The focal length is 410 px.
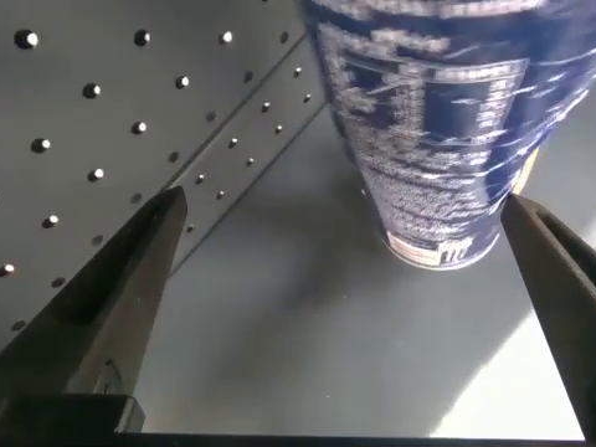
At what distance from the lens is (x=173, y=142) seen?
6.84 inches

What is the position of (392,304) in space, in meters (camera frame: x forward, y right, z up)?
(0.207, 0.049, -0.042)

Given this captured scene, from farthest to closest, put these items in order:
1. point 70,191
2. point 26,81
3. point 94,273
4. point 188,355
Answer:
1. point 188,355
2. point 70,191
3. point 26,81
4. point 94,273

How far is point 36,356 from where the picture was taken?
71 millimetres

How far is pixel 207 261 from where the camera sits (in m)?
0.228

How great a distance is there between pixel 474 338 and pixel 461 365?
0.015 metres

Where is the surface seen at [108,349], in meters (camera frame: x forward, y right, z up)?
(0.080, -0.037, -0.025)

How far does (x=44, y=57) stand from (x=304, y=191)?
0.139 meters

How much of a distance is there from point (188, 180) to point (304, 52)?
0.275ft

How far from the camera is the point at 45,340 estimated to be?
0.074 meters

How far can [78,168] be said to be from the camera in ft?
0.491

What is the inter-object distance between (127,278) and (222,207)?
140 mm

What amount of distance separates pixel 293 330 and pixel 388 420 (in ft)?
0.203

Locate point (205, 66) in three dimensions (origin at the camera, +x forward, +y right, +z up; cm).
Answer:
(16.2, -3.6, 6.2)

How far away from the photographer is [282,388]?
20.0 centimetres

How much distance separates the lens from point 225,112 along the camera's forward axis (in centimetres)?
18.5

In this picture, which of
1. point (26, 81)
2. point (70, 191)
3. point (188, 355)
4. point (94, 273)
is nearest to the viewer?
point (94, 273)

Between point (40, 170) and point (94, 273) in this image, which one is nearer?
point (94, 273)

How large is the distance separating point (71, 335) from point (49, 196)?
92mm

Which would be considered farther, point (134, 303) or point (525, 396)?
point (525, 396)

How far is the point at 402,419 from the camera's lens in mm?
183

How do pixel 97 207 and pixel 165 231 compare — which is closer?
pixel 165 231

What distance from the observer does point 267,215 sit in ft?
0.755
